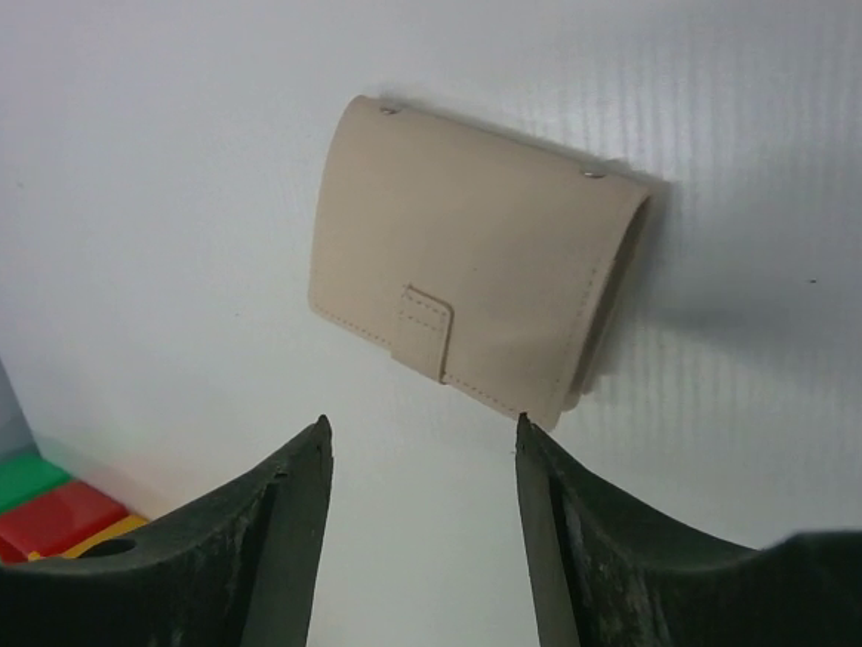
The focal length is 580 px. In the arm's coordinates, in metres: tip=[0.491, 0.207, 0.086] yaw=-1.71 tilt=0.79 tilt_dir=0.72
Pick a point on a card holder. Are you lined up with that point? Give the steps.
Card holder: pixel (467, 250)
Where the gripper would land if lowered straight down: (513, 378)
Offset right in the image ≈ -0.017 m
Offset up in the image ≈ 0.037 m
Image right, in the arm's axes = (cos(yaw), sin(yaw)) = (cos(-1.71), sin(-1.71)) = (-0.139, -0.990)
Image up, in the arm's axes = (-sin(yaw), cos(yaw)) = (0.990, -0.139)
Move = offset right × image right + offset up × image up = -0.017 × (-0.139, -0.990) + 0.037 × (0.990, -0.139) = (0.039, 0.012) m
Target = tip + move = (0.491, 0.207) + (0.039, 0.012) = (0.530, 0.219) m
Length of the move = √(0.039² + 0.012²) = 0.041 m
Lined up (within 0.02 m)? 0.041 ≥ 0.02, so no
